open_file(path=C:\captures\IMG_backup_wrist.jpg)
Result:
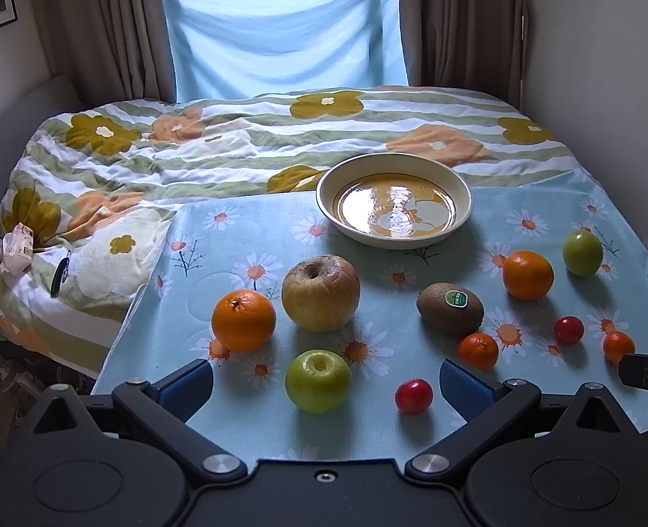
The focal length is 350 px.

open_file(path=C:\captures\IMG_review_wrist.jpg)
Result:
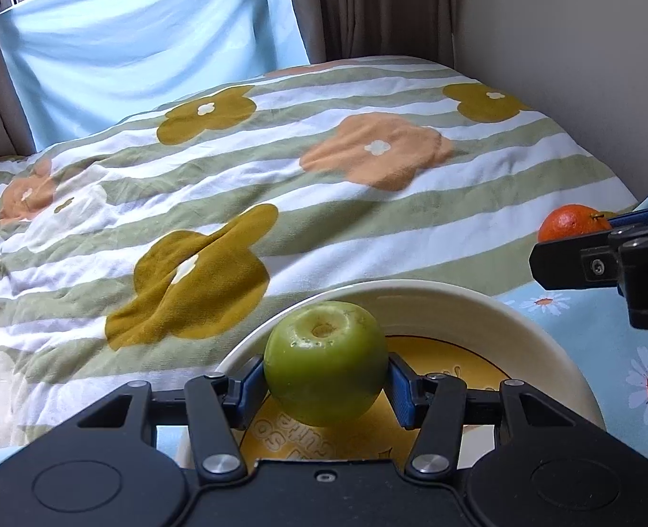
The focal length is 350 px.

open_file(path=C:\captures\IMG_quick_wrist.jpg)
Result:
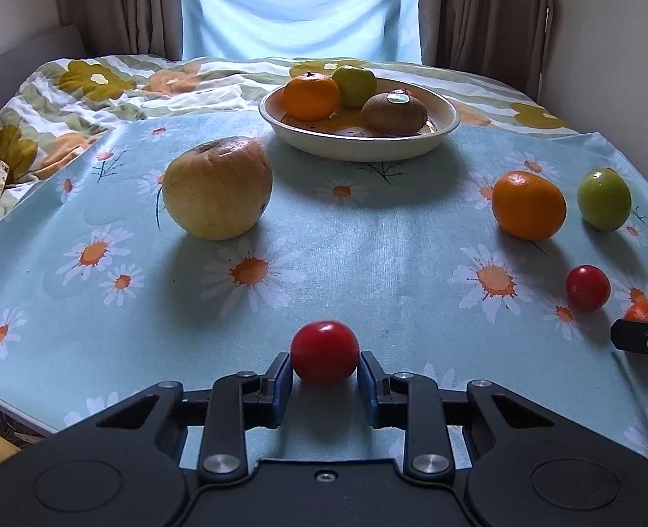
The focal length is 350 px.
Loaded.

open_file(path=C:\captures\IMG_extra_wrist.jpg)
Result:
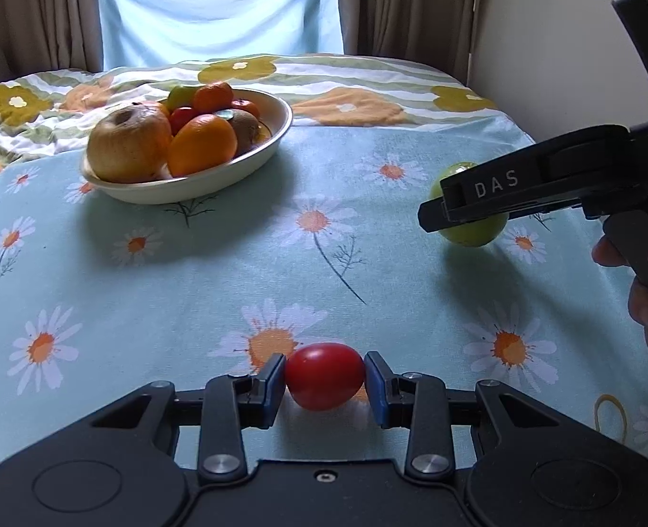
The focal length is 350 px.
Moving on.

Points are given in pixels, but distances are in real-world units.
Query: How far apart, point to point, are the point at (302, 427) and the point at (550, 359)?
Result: 14.8 centimetres
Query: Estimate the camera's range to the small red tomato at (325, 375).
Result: 12.7 centimetres
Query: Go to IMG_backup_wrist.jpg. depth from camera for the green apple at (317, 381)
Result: 25.4 centimetres
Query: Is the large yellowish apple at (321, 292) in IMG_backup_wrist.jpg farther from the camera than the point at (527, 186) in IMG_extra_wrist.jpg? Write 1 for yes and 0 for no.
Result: 1
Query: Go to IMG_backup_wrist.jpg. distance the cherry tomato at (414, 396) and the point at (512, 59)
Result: 161.3 centimetres
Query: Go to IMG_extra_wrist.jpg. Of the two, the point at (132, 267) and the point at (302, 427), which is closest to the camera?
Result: the point at (302, 427)
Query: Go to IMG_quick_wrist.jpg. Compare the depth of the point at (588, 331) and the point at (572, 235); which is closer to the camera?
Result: the point at (588, 331)
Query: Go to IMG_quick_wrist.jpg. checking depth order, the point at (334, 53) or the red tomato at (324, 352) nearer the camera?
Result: the red tomato at (324, 352)
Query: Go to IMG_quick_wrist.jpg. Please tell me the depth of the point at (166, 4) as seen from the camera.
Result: 118.5 centimetres
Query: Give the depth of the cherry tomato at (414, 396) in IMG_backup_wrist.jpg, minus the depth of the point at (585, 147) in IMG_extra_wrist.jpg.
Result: 16.7 centimetres
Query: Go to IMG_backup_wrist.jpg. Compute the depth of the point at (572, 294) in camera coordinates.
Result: 33.6 centimetres
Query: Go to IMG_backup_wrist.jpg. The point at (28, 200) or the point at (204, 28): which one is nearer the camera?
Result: the point at (28, 200)
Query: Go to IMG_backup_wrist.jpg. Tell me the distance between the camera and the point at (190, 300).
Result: 38.3 centimetres
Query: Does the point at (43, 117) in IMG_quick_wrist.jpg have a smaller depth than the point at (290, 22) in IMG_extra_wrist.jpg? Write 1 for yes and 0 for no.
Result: 1
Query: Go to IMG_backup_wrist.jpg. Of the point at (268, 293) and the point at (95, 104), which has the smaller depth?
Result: the point at (268, 293)
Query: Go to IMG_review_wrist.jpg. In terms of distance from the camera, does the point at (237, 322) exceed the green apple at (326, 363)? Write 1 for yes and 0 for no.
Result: 1
